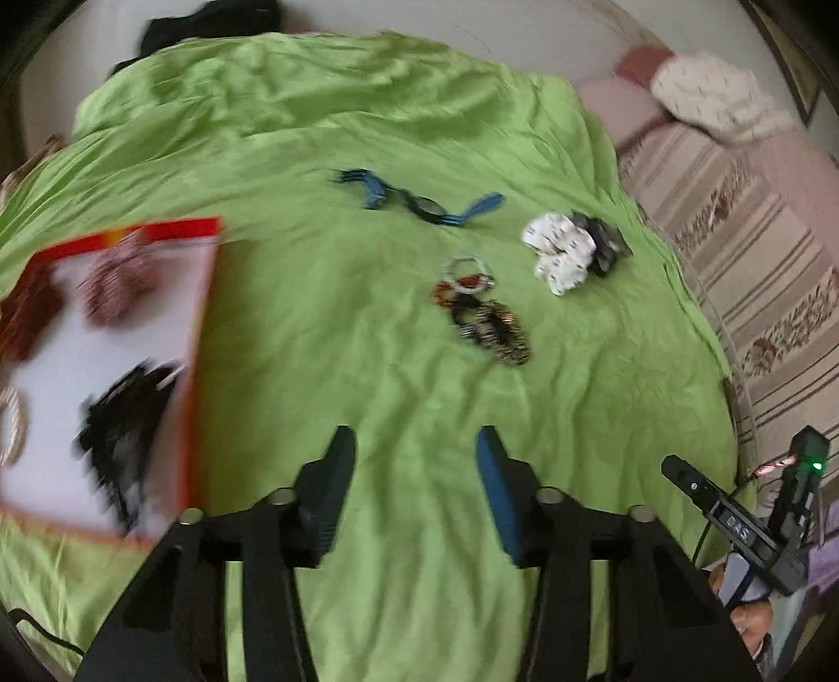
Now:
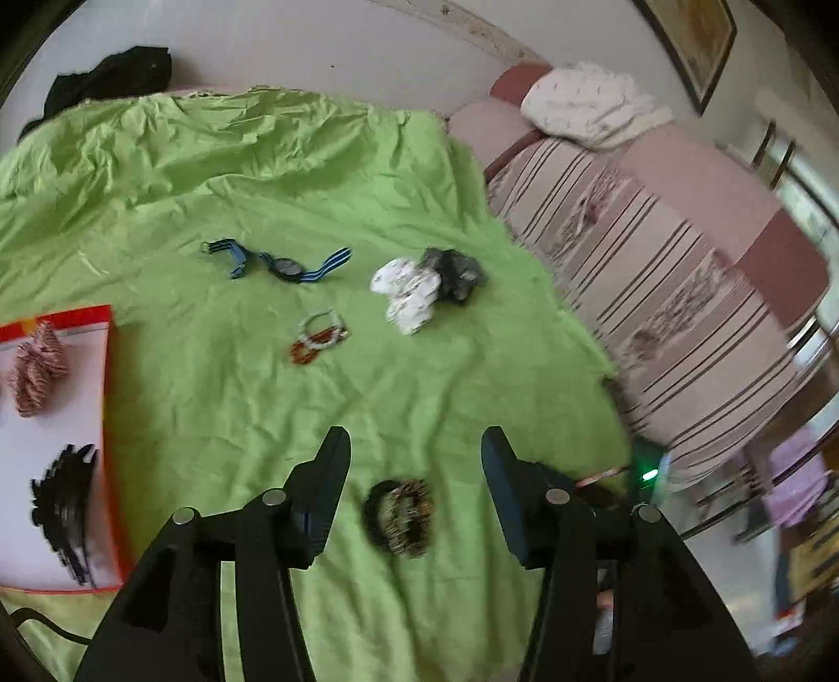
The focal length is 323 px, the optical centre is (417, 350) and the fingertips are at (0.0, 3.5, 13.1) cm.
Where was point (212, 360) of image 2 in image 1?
[341, 288]
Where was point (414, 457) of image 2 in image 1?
[560, 426]
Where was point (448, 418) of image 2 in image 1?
[593, 391]
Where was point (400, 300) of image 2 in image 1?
[551, 257]
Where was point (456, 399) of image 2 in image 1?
[601, 372]
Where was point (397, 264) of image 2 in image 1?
[552, 218]
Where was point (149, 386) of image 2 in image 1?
[259, 308]
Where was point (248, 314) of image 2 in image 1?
[388, 245]
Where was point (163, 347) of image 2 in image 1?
[281, 269]
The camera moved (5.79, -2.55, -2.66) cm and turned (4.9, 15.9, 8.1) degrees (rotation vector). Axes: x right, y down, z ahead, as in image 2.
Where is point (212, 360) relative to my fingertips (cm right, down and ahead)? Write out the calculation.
Same point in image 1: (341, 288)
Lens distortion: too large to triangulate
Depth ≈ 25.7 cm
Right of the camera ≈ -19.1 cm
Down from the camera ≈ 0.9 cm
From the fingertips = (right, down, depth) − fingertips = (-19.1, 0.9, 25.7) − (0.0, 3.5, 13.1) = (-19.1, -2.6, 12.6) cm
Between the fingers? no
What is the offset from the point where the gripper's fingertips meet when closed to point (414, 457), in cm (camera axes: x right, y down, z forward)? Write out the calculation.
Same point in image 1: (560, 426)
Lens distortion: too large to triangulate
Depth ≈ 27.6 cm
Right of the camera ≈ -0.3 cm
Down from the camera ≈ 9.5 cm
From the fingertips = (right, down, depth) − fingertips = (-0.3, 9.5, 27.6) − (0.0, 3.5, 13.1) = (-0.3, 6.0, 14.5) cm
Between the fingers? no
